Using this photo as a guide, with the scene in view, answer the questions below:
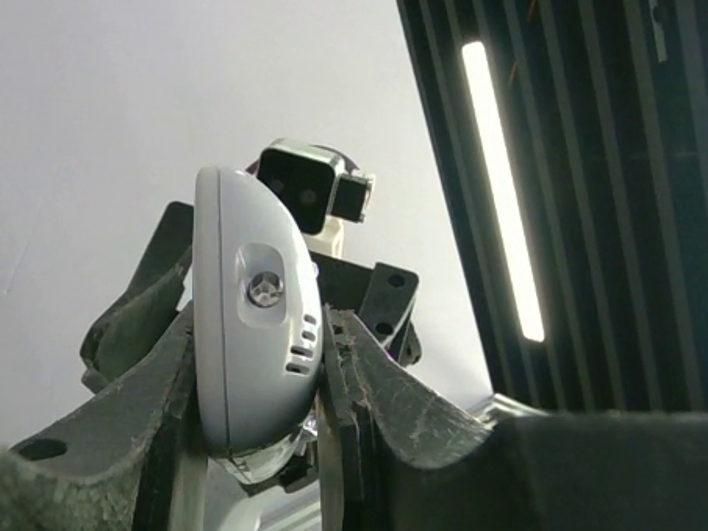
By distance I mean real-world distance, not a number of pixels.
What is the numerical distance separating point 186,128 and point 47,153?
0.170 meters

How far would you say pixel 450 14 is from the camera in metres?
2.583

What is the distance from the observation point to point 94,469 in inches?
2.44

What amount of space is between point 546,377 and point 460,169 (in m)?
0.919

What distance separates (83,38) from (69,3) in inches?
1.61

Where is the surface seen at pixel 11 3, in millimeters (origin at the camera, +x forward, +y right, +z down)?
(707, -383, -293)

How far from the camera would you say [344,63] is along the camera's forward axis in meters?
0.924

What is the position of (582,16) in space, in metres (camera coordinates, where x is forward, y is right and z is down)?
(2.104, 0.692, -0.764)

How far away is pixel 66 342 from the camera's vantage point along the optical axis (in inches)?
30.58

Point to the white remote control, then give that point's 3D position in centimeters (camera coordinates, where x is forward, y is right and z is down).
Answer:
(249,305), at (9.7, -1.5, 0.6)

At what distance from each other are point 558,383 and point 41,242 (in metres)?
2.421

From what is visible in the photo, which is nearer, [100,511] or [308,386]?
[100,511]

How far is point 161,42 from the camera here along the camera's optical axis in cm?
79.5

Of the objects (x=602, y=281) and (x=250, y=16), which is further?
(x=602, y=281)

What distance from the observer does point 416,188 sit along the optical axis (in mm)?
1003

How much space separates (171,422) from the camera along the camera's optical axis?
8.3 centimetres

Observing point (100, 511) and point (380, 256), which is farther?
point (380, 256)

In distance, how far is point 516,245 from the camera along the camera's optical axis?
2.731 meters
